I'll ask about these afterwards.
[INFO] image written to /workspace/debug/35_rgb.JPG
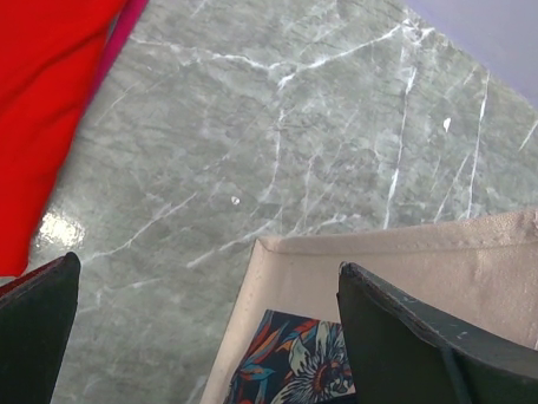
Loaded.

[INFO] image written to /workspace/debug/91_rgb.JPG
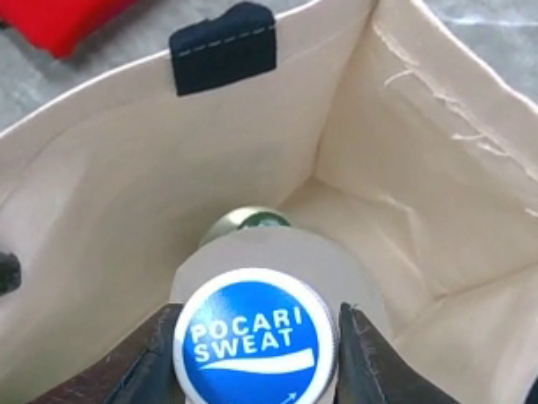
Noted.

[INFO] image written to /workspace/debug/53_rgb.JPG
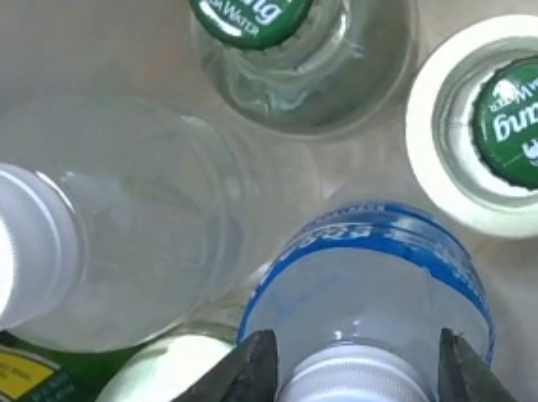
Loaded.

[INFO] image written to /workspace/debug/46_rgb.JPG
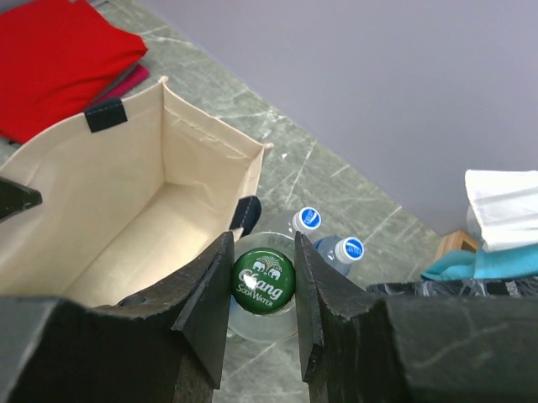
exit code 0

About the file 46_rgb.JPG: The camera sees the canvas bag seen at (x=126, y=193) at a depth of 47.1 cm.
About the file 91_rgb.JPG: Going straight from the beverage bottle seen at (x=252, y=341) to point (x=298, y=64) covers 17.2 cm.
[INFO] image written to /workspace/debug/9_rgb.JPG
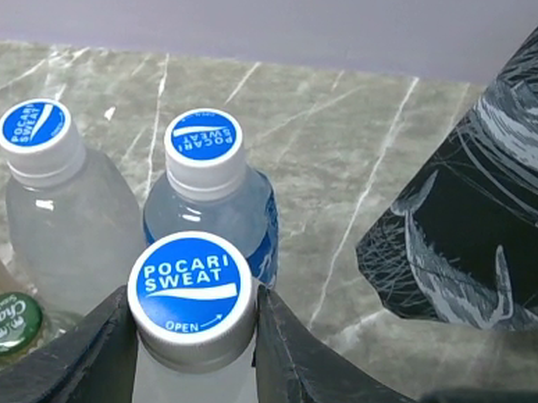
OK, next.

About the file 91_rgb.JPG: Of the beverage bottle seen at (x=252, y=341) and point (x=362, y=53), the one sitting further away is point (x=362, y=53).
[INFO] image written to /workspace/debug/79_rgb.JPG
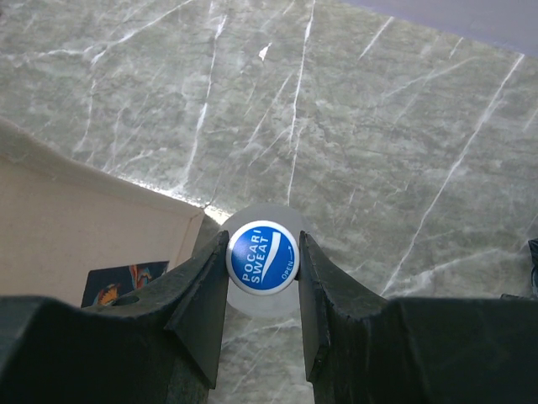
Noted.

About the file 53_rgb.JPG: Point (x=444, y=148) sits 18.2 cm from the camera.
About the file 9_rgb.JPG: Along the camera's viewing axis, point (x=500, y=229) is 18.3 cm out.
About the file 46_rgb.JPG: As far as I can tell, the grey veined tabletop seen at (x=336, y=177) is 71.3 cm from the camera.
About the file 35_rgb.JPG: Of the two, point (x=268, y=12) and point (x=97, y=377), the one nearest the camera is point (x=97, y=377).
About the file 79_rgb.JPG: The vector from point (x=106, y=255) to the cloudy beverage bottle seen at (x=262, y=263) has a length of 11.1 cm.
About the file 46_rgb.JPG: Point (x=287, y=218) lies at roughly 44.4 cm from the camera.
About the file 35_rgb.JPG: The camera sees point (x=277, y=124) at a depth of 40.5 cm.
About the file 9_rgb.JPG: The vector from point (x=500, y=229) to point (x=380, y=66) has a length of 37.7 cm.
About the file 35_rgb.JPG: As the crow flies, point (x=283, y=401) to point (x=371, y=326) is 16.2 cm.
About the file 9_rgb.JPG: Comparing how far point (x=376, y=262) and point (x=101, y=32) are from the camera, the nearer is point (x=376, y=262).
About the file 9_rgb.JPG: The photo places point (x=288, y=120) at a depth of 50.0 cm.
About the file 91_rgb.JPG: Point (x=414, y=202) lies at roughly 40.0 cm from the camera.
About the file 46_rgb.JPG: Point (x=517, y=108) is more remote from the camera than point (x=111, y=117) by 15.5 cm.
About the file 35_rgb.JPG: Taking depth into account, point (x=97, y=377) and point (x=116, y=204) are 12.4 cm apart.
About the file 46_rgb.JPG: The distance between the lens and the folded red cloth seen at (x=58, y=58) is 55.5 cm.
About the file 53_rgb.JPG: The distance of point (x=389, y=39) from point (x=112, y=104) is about 7.5 cm.
